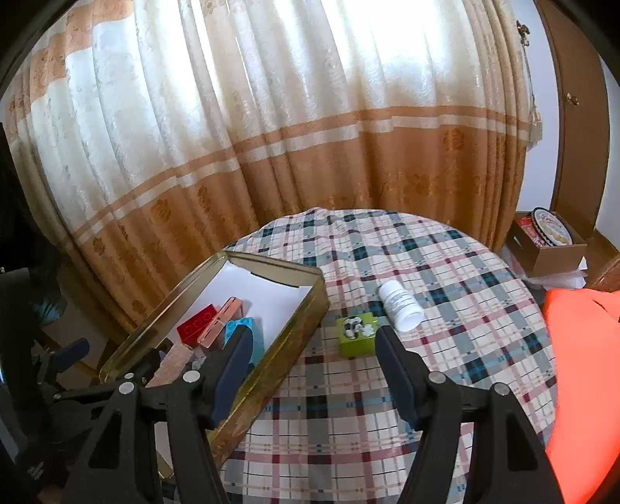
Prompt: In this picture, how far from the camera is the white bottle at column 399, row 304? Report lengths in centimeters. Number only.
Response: 23.4

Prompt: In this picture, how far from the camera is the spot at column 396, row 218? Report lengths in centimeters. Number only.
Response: 40.6

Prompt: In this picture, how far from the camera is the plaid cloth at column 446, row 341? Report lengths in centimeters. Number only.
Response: 21.9

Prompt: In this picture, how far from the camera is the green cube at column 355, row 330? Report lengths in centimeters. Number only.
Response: 22.7

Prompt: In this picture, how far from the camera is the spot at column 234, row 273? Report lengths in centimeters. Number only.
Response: 36.8

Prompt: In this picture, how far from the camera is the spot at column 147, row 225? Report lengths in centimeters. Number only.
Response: 62.3

